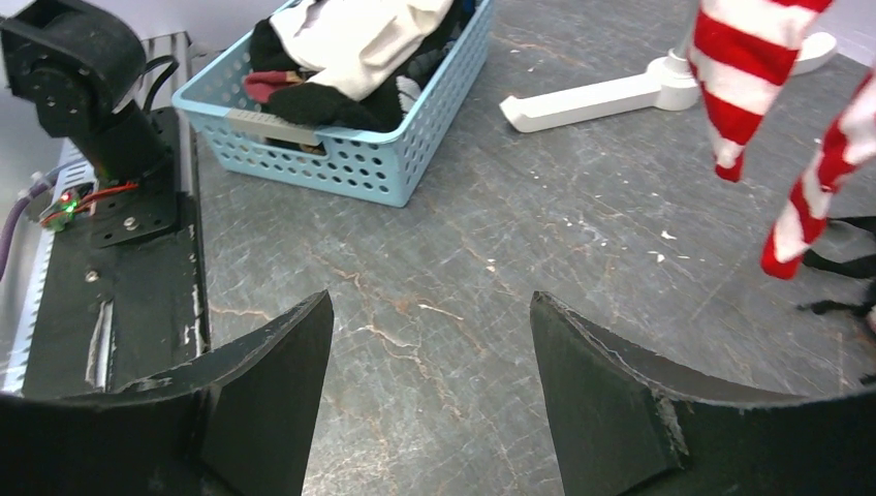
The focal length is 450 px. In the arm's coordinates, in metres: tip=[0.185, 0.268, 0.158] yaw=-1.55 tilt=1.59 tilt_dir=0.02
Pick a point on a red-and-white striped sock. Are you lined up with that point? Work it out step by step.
Red-and-white striped sock: pixel (749, 31)
Going straight down, the gripper lands at: (442, 441)
Error right in the picture ≈ 0.141 m
Error up in the picture ≈ 0.115 m
Picture right, in the arm's axes = (cos(yaw), sin(yaw)) = (cos(-1.55), sin(-1.55)) = (0.021, -1.000)
Picture up, in the arm's axes = (-sin(yaw), cos(yaw)) = (1.000, 0.021)
Move = error right × picture right + error up × picture up = 0.141 × (0.021, -1.000) + 0.115 × (1.000, 0.021) = (0.118, -0.139) m
Goal = tip + move = (0.185, 0.268) + (0.118, -0.139) = (0.303, 0.129) m
Length of the move = √(0.118² + (-0.139)²) = 0.182 m
Lined up (within 0.02 m)? 0.182 ≥ 0.02, so no
